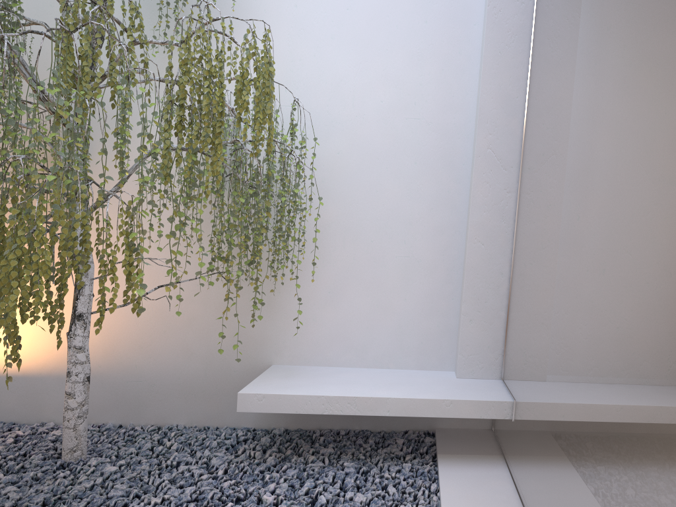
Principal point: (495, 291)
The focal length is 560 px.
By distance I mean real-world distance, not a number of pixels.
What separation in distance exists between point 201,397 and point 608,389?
2.89 metres

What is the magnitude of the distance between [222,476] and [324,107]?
220 centimetres

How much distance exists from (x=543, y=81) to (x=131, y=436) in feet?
10.2

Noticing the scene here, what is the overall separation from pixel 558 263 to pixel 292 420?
222 centimetres

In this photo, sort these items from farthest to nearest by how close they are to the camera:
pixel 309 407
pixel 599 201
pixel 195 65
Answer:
pixel 309 407, pixel 195 65, pixel 599 201

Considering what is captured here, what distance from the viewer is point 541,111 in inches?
115

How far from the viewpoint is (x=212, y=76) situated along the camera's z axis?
224 cm

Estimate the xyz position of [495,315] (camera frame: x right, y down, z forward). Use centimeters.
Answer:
(1, 15, 351)

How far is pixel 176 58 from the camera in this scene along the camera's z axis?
10.9 ft

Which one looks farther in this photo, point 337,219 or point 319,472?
point 337,219

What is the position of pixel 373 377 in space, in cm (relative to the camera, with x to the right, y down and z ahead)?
(-73, 53, 339)

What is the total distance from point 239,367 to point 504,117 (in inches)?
89.1

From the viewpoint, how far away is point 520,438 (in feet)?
9.27

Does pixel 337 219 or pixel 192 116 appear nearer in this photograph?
pixel 192 116

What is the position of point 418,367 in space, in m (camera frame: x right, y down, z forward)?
(-0.49, 0.50, 3.66)

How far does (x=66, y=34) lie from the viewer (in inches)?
81.1

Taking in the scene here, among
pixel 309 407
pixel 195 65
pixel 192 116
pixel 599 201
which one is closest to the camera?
pixel 599 201

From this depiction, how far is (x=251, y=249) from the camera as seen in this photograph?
3.47 meters

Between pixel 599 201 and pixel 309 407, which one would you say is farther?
pixel 309 407

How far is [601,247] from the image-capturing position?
178cm

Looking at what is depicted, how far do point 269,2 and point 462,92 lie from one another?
128cm

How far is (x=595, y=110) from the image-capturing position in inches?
77.1

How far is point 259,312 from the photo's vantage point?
11.5 feet
